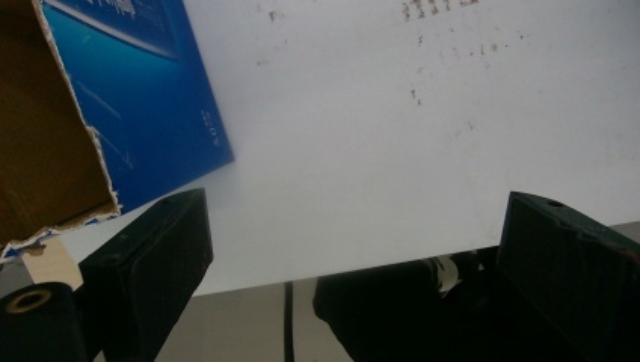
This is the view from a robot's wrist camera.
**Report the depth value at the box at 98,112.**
The camera is 16.8 centimetres from the box at 98,112.

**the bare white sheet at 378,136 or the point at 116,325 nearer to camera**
the point at 116,325

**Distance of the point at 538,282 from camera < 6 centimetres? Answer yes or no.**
No.

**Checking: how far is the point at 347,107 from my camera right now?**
About 30.6 centimetres.

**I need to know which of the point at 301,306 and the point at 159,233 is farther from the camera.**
the point at 301,306

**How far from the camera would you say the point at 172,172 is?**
Roughly 22.2 centimetres from the viewpoint.

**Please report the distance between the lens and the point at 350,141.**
I'd say 31.3 centimetres.

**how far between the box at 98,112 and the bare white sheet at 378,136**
Somewhere around 22.1 centimetres.

